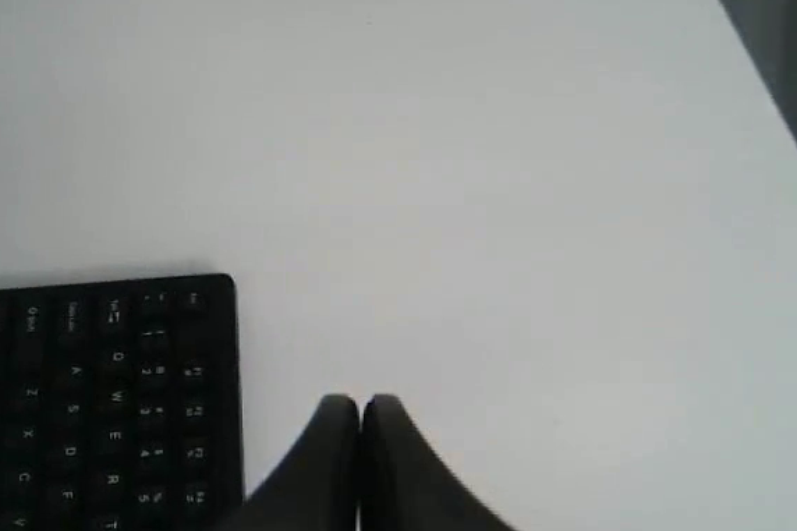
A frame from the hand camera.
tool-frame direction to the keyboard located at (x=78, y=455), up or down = down
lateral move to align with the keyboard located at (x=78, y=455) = left by 12.0 cm
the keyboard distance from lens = 30.3 cm
